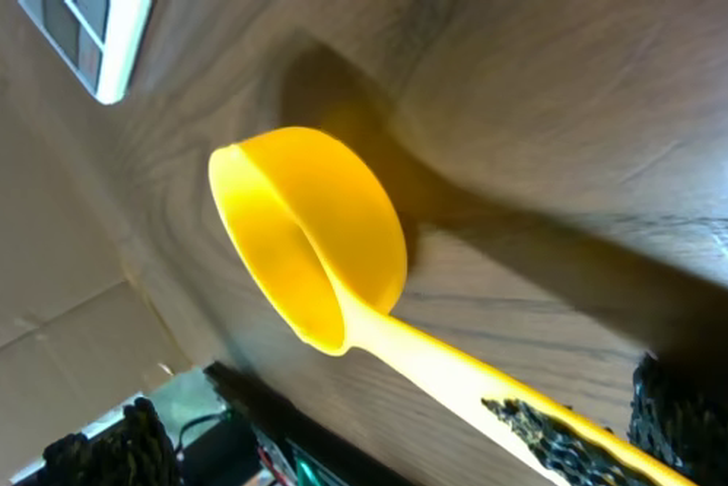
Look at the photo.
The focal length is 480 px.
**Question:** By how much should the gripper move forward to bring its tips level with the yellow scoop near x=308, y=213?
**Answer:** About 2.9 cm

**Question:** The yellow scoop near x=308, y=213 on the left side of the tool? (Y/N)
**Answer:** Y

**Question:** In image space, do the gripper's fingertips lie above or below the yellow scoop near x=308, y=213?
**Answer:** Below

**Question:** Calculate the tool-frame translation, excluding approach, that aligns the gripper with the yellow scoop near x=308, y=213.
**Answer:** Left by 1.8 cm, then up by 3.6 cm

